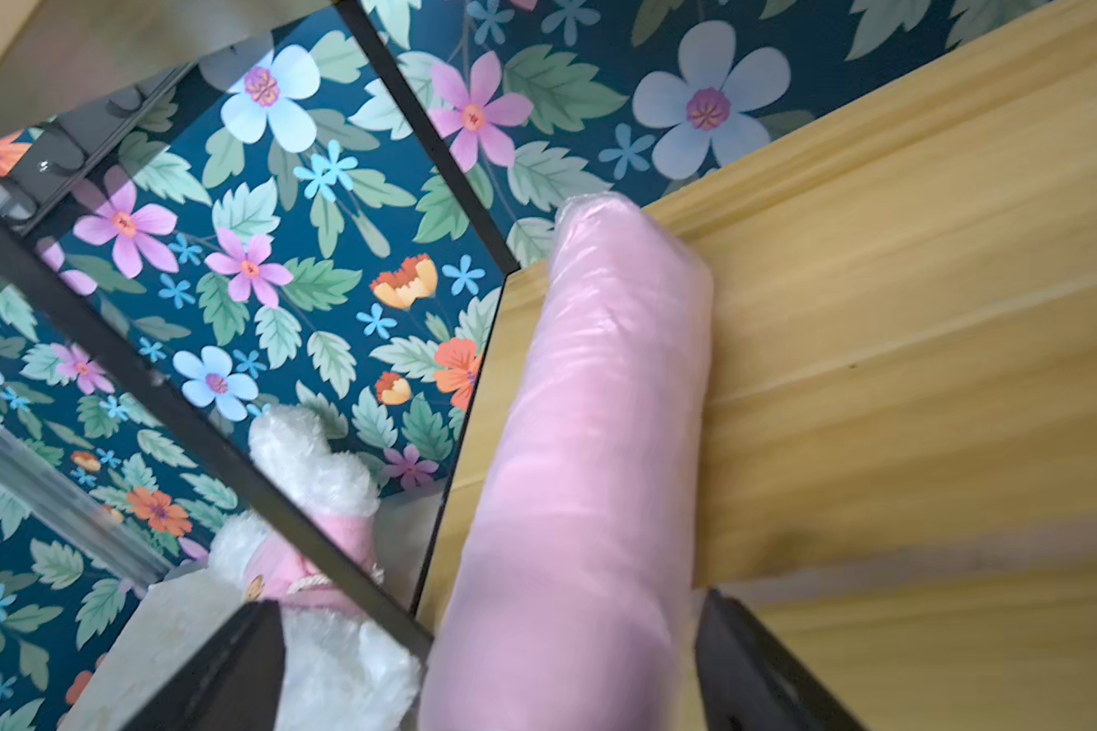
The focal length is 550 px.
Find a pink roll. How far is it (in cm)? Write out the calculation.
Pixel: (599, 513)
Endpoints: (484, 490), (693, 520)
Size in the image = √((693 - 484)² + (520 - 490)²) = 211 px
True size ≈ 4.9 cm
Depth = focal length × true size / size in the image = 550 × 4.9 / 211 = 12.8 cm
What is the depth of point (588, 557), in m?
0.116
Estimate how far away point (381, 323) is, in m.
0.484
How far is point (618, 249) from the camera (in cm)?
17.1
